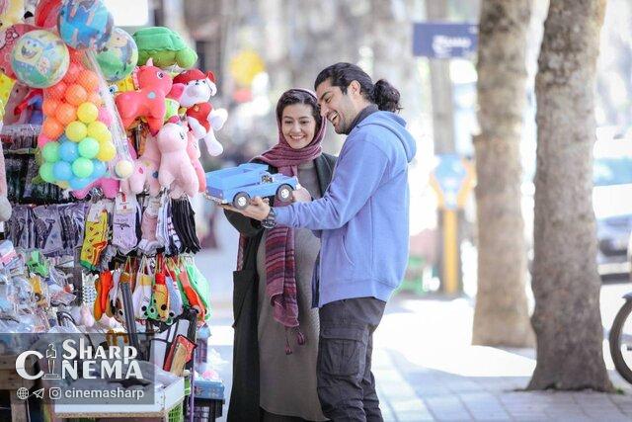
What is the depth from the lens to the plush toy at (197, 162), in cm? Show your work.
Edges: (189, 131), (202, 193)
Physical size across the view: about 31.2 cm
Size in the image = sqrt((202 - 189)^2 + (193 - 131)^2) = 63 px
Focal length: about 2310 px
Depth = focal length * physical size / size in the image = 2310 * 31.2 / 63 = 1144.0 cm
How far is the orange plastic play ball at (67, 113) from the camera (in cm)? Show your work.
Edges: (65, 103), (65, 126)
Physical size across the view: about 10.2 cm
Size in the image = 126 - 103 = 23 px
Depth = focal length * physical size / size in the image = 2310 * 10.2 / 23 = 1024.4 cm
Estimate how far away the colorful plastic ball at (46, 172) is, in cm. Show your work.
Edges: (47, 162), (47, 182)
Physical size across the view: about 8.7 cm
Size in the image = 182 - 162 = 20 px
Depth = focal length * physical size / size in the image = 2310 * 8.7 / 20 = 1004.9 cm
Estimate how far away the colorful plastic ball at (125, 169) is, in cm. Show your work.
Edges: (113, 168), (134, 168)
Physical size across the view: about 9.4 cm
Size in the image = 134 - 113 = 21 px
Depth = focal length * physical size / size in the image = 2310 * 9.4 / 21 = 1034.0 cm
